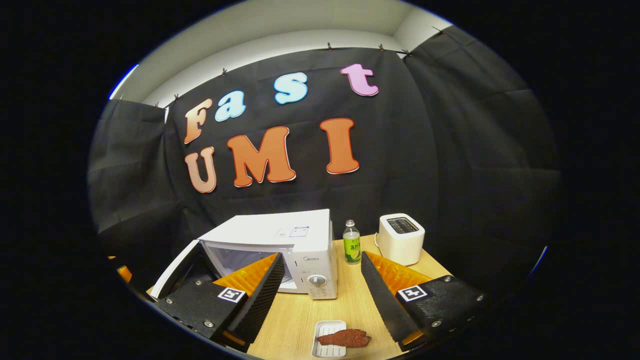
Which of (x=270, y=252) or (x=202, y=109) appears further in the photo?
(x=202, y=109)

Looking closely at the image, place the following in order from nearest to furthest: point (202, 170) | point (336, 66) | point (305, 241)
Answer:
point (305, 241), point (336, 66), point (202, 170)

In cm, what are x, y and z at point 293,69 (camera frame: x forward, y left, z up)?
(70.9, 16.9, 77.6)

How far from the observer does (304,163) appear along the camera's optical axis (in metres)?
0.802

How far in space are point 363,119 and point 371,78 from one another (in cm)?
32.5

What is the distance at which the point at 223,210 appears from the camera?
0.876 metres

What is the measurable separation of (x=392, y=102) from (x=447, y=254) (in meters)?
1.077

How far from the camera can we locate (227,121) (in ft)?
2.524

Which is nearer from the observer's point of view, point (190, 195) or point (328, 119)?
point (328, 119)

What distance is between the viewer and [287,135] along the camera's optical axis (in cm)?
77.0

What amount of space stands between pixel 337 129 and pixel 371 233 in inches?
26.72

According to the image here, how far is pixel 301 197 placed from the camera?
32.95 inches

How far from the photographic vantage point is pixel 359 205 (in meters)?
0.833

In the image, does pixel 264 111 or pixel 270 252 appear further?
pixel 264 111

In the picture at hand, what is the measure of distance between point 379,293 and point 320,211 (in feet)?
1.708

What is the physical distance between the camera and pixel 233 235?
42.7 cm

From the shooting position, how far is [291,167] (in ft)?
2.637

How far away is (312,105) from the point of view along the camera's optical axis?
2.442 ft

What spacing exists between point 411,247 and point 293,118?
833 mm

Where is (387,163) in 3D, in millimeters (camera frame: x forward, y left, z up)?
(789, -343, 121)

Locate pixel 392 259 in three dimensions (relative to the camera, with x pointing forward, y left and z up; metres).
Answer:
(0.459, -0.243, -0.298)

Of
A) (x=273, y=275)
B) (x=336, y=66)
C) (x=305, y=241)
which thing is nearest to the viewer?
(x=273, y=275)

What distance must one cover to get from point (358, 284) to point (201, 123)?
1.300 m
